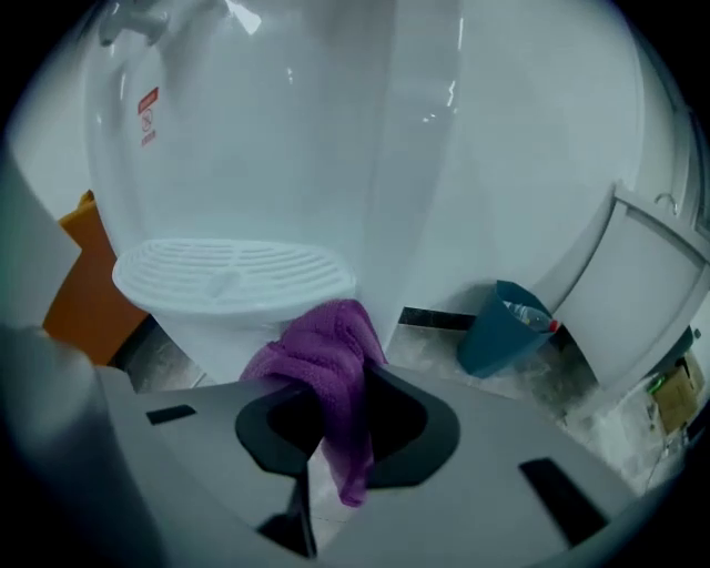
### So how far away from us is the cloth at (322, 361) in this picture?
3.3 in

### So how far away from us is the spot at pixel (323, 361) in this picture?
3.3 in

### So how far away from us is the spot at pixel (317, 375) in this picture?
3.0 in

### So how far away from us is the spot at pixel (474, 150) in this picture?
10.9 in

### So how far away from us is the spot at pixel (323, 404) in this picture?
3.0 in

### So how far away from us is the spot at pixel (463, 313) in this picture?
22.3 in

